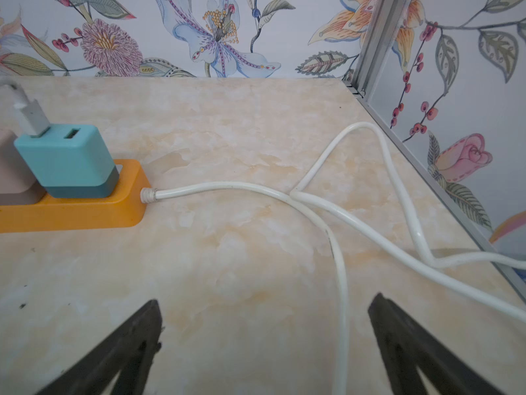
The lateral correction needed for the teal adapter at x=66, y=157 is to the left.
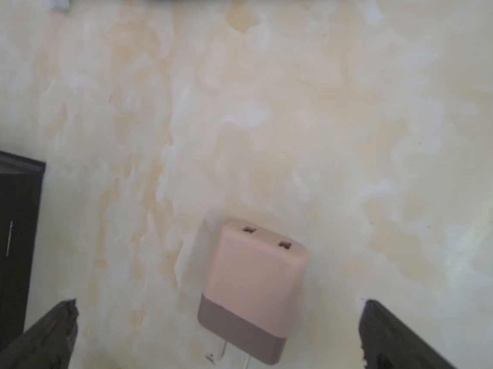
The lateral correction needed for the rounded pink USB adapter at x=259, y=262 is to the right.
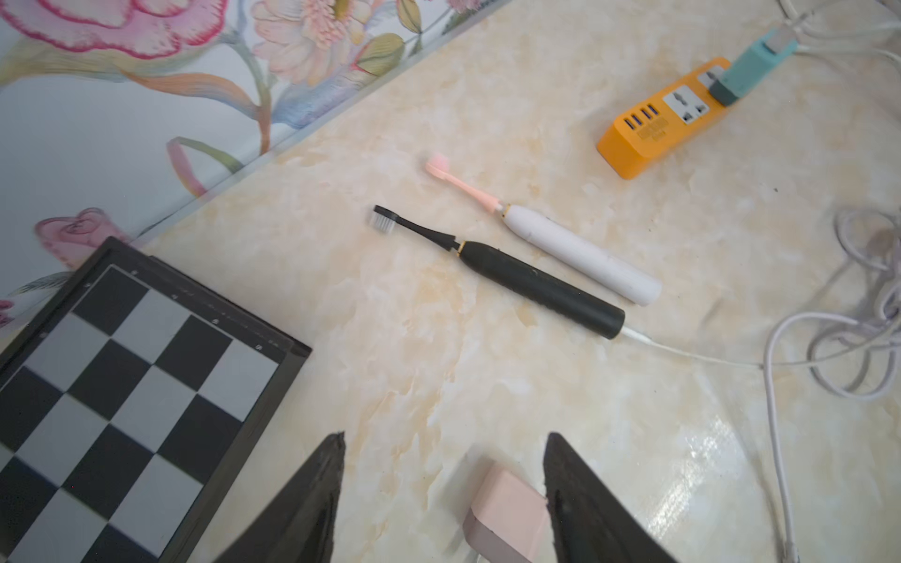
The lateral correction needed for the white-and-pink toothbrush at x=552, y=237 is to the right.
